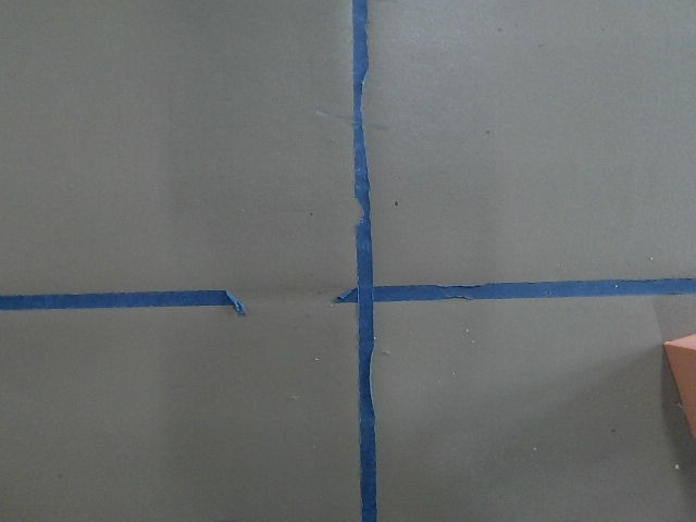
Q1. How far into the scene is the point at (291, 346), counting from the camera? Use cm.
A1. 32.1cm

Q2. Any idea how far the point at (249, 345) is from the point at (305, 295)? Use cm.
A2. 4.8cm

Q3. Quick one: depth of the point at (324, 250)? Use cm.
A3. 32.2cm

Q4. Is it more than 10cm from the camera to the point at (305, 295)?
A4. Yes

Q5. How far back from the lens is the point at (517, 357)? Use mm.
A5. 313mm

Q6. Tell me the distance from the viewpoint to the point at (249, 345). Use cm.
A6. 32.2cm

